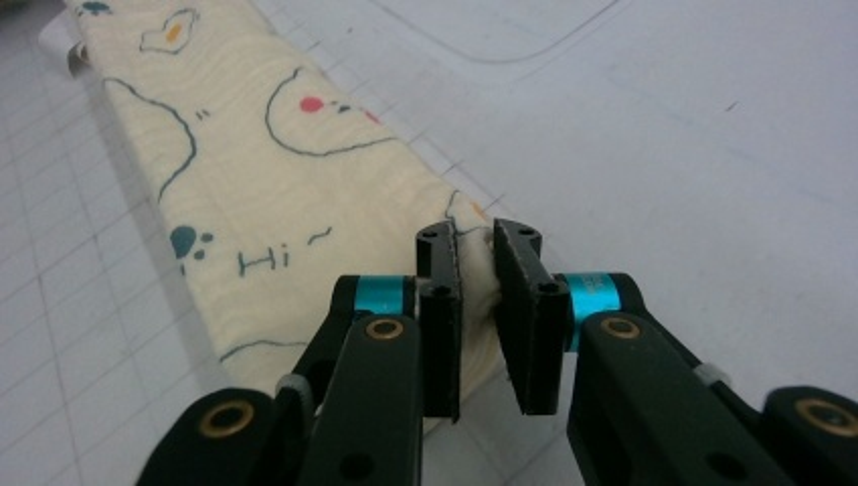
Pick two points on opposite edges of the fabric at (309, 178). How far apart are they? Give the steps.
Physical size ≈ 7.3 cm
Opposite edges: (170, 239), (398, 140)
Size in the image = sqrt((398 - 170)^2 + (239 - 140)^2) = 249 px
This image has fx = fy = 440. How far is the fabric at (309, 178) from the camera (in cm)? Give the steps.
Distance = focal length * physical size / size in the image = 440 * 7.3 / 249 = 12.9 cm
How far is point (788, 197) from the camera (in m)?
0.113
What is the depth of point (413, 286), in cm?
8.4
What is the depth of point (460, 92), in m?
0.157
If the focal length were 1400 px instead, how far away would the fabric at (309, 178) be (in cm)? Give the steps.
Distance = focal length * physical size / size in the image = 1400 * 7.3 / 249 = 41.0 cm
